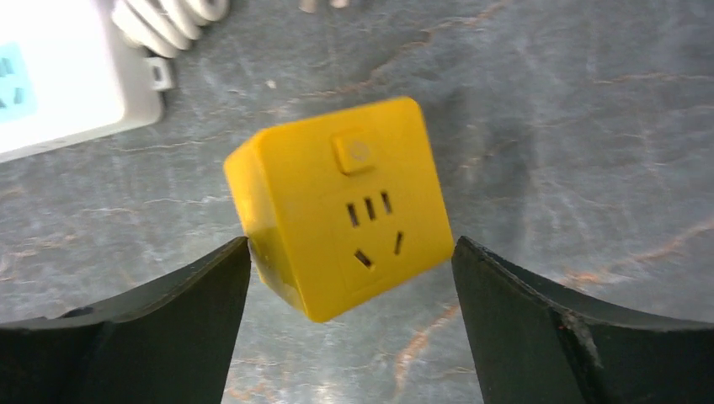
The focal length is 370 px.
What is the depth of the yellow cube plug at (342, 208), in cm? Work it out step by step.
Actual span ≈ 5.8 cm
Endpoints: (315, 117), (369, 299)
Span in pixels = √((369 − 315)² + (299 − 117)²) = 190 px
Distance = focal length × actual span ÷ span in pixels = 370 × 5.8 ÷ 190 = 11.3 cm
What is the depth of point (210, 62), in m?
0.182
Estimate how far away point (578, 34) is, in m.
0.147
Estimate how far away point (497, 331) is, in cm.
10.3
